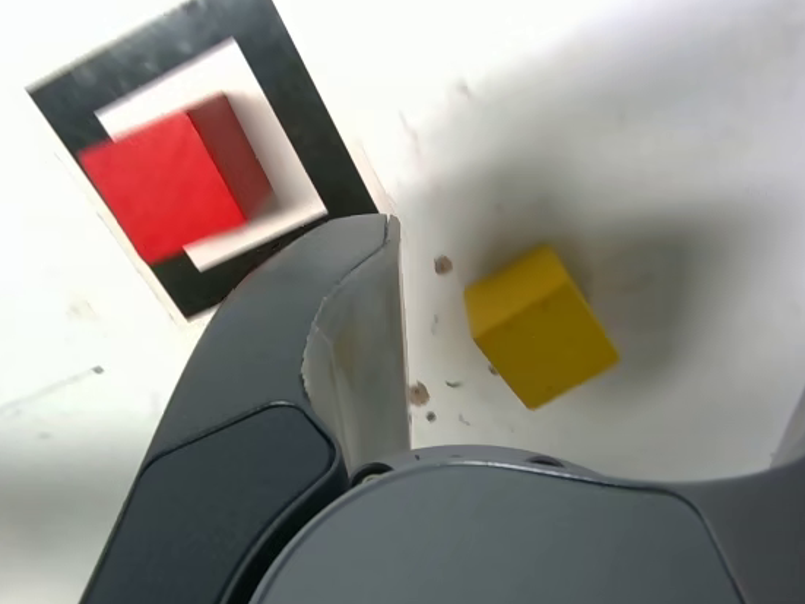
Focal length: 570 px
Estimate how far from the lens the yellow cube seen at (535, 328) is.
7.9 inches
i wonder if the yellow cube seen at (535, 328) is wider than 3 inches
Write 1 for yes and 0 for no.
0
